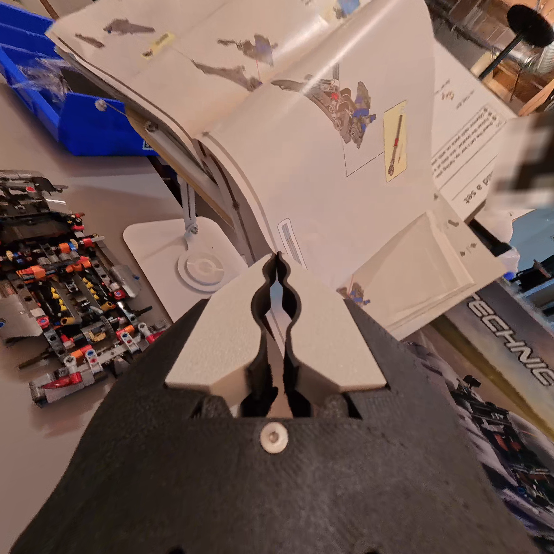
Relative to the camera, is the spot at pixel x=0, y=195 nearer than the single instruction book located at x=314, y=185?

No

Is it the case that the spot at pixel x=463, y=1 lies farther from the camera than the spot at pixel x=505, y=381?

Yes

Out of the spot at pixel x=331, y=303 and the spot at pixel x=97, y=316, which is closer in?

The spot at pixel x=331, y=303

